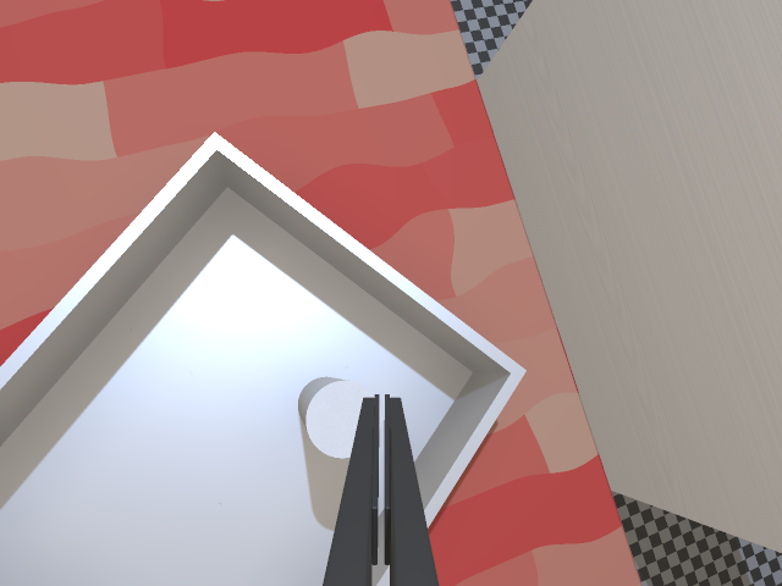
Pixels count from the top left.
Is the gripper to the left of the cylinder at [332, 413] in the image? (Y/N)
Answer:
N
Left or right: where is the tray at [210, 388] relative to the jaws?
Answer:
left
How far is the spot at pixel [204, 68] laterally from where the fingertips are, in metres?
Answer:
left 0.088
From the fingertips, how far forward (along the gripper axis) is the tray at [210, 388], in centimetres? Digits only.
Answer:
11.8
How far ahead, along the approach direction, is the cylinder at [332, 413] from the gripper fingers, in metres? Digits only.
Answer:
0.061
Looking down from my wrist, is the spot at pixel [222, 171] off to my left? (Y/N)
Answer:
Y
